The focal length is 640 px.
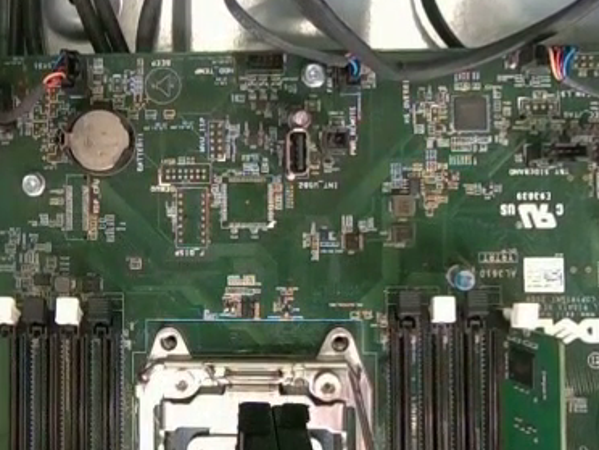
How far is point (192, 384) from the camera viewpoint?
0.20m

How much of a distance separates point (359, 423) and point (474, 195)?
8.2cm

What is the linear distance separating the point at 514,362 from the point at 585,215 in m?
0.06

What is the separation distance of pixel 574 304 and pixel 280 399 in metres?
0.10

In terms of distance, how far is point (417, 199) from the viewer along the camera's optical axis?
215 mm

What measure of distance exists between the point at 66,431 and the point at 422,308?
0.404 feet

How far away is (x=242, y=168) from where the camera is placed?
0.696 feet

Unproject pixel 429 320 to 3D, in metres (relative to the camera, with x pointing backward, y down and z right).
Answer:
(-0.212, 0.030, 0.041)

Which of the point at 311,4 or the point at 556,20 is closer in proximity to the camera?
the point at 311,4

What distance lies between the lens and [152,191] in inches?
8.29

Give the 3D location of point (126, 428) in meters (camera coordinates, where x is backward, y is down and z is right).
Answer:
(-0.210, 0.067, -0.057)

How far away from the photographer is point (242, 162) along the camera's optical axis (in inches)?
8.35

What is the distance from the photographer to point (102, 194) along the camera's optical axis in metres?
0.21

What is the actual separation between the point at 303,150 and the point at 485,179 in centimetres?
6.2

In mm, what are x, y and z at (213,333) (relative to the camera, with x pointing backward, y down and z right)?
(-212, 35, -29)

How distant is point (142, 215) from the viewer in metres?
0.21

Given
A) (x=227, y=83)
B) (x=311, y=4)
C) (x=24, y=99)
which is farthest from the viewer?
(x=227, y=83)

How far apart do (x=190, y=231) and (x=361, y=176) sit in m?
0.06

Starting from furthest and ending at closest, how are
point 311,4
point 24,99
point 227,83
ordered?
point 227,83 → point 24,99 → point 311,4

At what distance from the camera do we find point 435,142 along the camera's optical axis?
215mm

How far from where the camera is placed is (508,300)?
217 mm

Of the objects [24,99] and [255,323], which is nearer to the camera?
[24,99]
